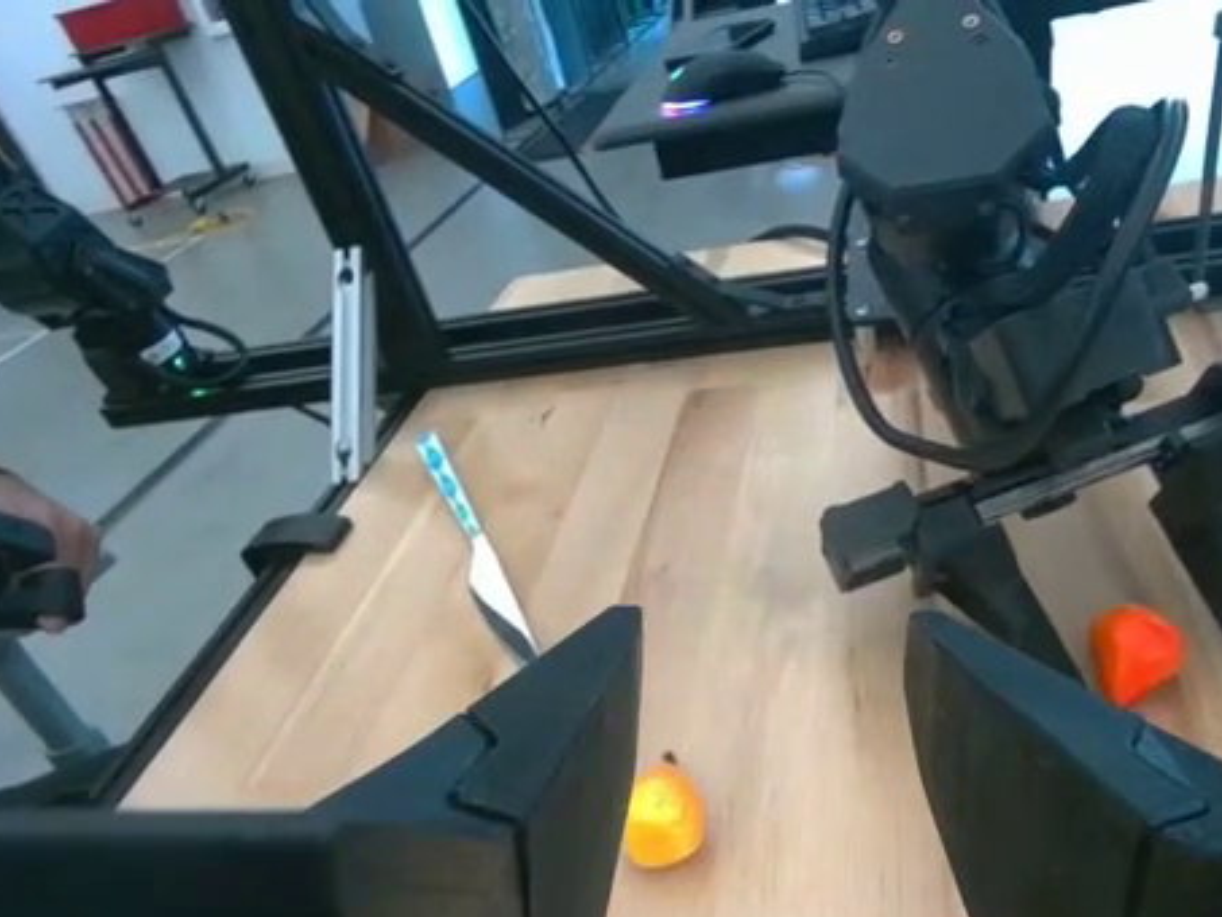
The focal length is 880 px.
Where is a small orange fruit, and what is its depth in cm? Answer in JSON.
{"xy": [664, 818], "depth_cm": 27.4}
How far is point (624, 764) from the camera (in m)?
0.092
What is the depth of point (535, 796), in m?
0.062
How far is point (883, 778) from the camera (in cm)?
29.5
